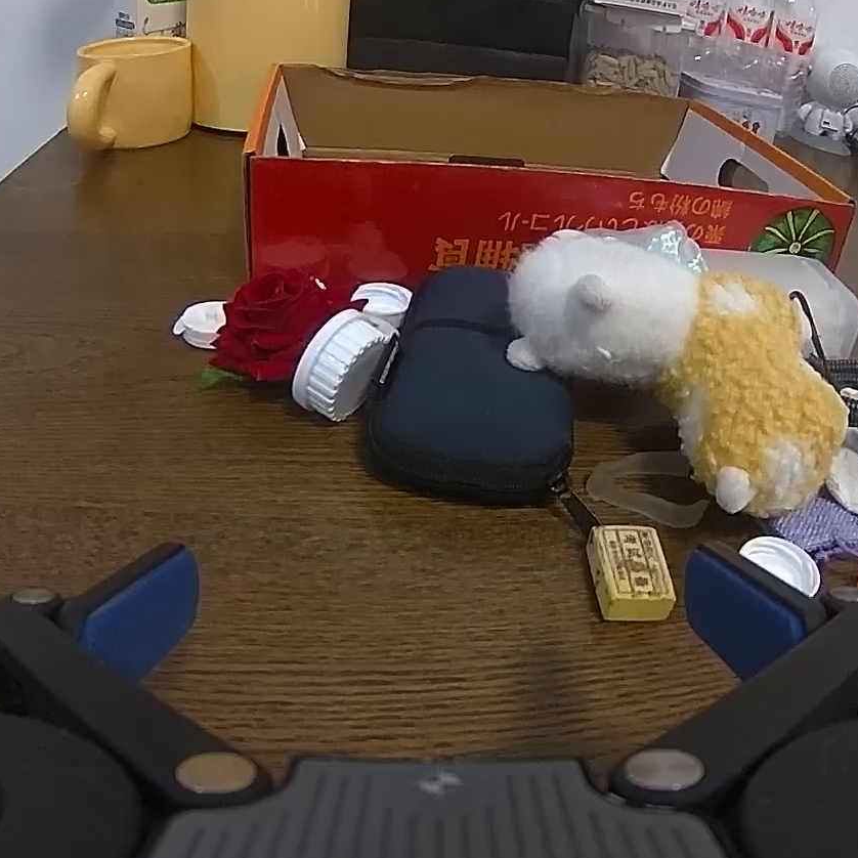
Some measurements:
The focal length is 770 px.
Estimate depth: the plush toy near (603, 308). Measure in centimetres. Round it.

around 26 cm

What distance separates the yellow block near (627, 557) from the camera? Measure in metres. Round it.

around 0.23 m

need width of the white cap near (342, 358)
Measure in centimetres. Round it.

around 3 cm

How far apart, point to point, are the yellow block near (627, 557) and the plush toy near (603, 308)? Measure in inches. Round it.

around 3 in

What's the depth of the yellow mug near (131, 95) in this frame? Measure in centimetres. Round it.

around 53 cm

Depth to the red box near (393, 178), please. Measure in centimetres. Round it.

around 34 cm

